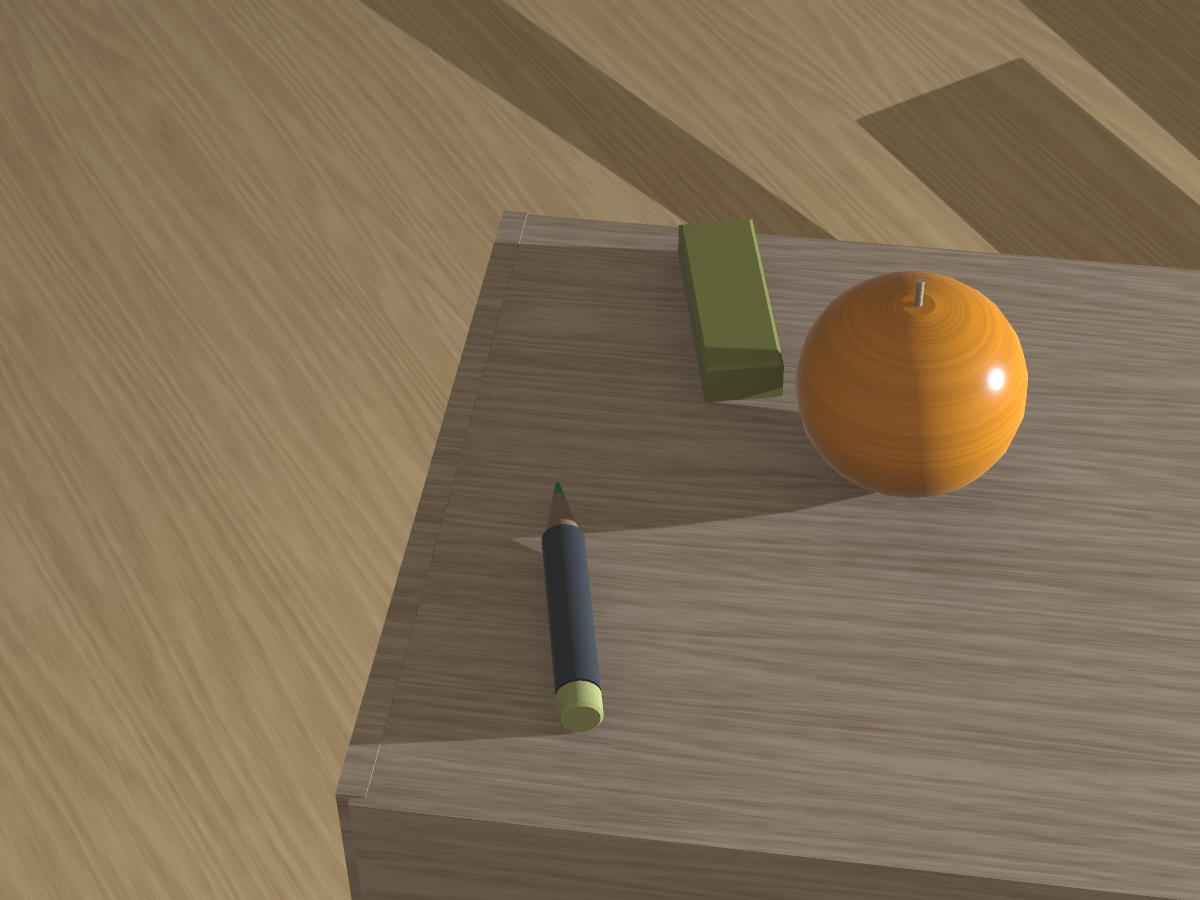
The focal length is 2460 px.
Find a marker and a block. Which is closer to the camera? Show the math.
Marker: at (570, 620), depth ≈ 78.1 cm
Block: at (730, 311), depth ≈ 88.1 cm
Compare the depths: 78.1 < 88.1
Answer: marker
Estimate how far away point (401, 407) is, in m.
3.00
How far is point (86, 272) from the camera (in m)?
3.19
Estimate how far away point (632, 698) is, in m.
0.78
